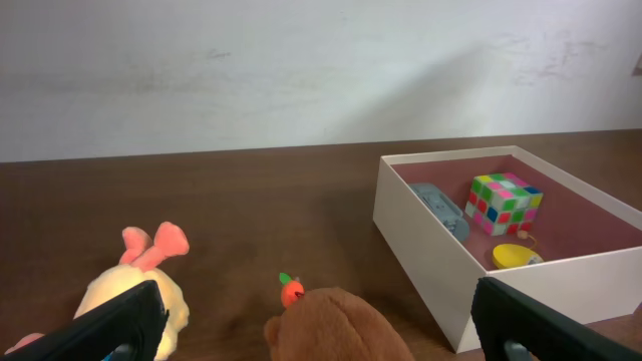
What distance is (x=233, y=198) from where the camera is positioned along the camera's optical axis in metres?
0.47

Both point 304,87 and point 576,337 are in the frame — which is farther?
point 304,87

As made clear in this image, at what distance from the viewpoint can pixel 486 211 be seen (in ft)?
1.32

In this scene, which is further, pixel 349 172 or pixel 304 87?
pixel 304 87

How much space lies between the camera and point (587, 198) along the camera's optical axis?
1.100 feet

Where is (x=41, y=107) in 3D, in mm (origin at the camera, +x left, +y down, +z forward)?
(454, -119, 521)

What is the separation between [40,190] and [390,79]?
595 millimetres

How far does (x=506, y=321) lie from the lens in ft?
0.26

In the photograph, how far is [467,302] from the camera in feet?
0.79

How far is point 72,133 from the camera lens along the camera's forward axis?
54.8cm

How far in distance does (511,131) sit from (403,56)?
0.32 metres

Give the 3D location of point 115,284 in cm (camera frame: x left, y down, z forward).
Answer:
(15.0, 7.5, 23.4)

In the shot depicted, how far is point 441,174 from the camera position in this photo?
0.41 metres

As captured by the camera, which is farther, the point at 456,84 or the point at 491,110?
the point at 491,110

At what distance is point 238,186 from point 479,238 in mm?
343

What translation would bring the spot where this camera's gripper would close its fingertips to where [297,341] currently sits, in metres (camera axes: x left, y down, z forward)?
(0.014, 0.062, 0.099)

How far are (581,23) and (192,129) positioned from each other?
0.77 metres

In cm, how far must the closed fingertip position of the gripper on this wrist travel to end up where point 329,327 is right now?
10.6

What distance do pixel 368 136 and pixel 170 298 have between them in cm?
49.0

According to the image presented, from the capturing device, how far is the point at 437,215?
0.32m

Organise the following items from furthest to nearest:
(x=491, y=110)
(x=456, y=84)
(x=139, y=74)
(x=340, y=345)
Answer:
(x=491, y=110)
(x=456, y=84)
(x=139, y=74)
(x=340, y=345)

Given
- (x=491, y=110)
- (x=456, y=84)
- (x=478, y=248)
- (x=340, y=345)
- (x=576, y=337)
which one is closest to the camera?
(x=576, y=337)

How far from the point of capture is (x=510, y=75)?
2.144 feet

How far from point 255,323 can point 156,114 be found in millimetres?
428

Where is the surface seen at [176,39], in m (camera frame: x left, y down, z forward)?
(0.231, -0.224, 0.512)

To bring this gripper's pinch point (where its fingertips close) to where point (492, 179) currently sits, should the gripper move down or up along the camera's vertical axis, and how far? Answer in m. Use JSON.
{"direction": "up", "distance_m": 0.035}

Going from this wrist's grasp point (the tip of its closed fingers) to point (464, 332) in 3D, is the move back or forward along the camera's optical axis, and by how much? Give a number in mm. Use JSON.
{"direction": "forward", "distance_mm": 157}
